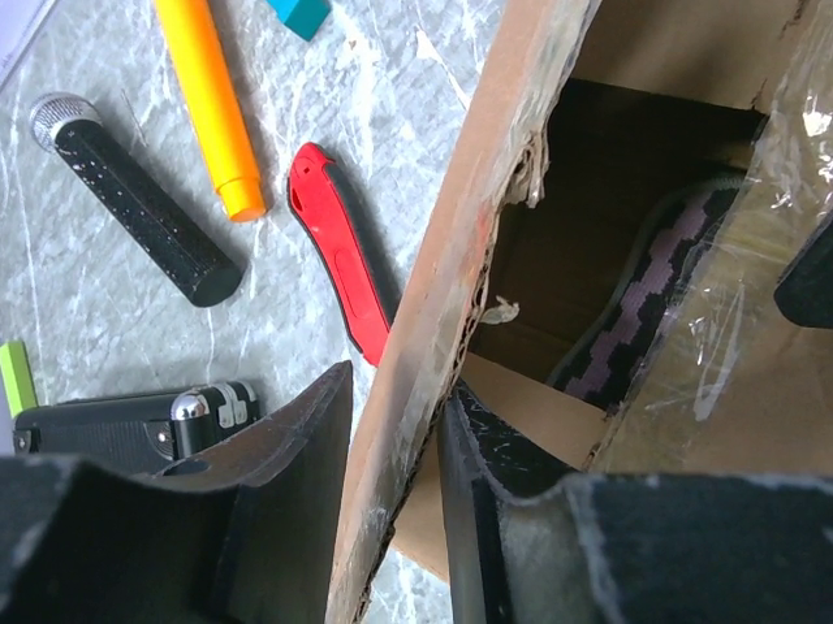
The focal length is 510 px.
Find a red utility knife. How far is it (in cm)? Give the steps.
Location: (328, 208)
Edge pixels: (324, 262), (375, 239)
Apparent span = √((375 - 324)² + (262 - 239)²) = 56 px
Physical span ≈ 3.3 cm
Depth = focal length × physical span / apparent span = 510 × 3.3 / 56 = 30.1 cm
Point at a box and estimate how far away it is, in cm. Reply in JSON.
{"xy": [724, 59], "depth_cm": 16.4}
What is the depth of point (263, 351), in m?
0.354
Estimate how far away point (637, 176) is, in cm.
23.1
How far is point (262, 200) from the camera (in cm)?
33.9
